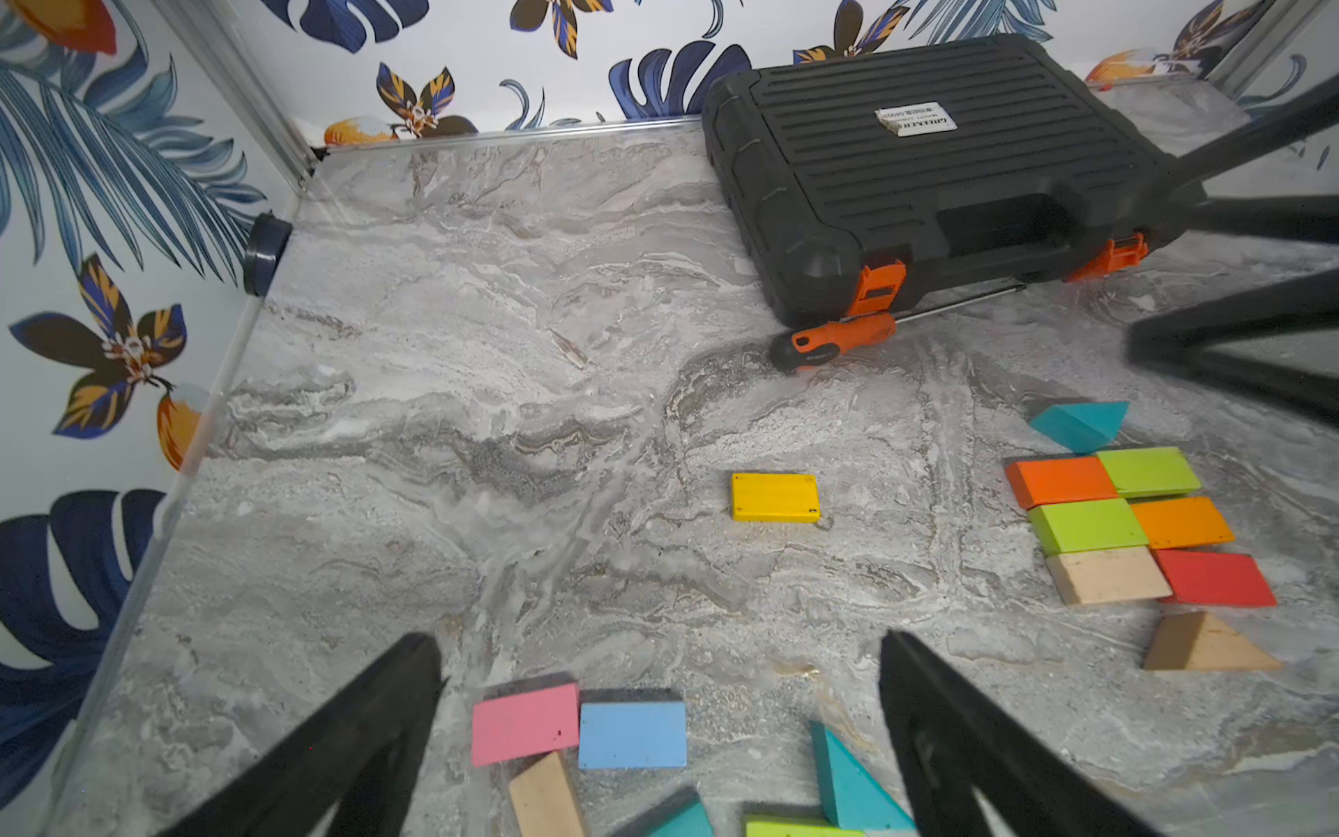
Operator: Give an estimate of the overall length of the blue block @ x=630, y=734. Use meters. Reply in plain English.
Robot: Best guess, 0.060 m.
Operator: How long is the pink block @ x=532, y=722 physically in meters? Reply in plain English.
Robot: Somewhere around 0.061 m.
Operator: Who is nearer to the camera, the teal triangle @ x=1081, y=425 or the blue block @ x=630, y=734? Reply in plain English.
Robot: It looks like the blue block is nearer.
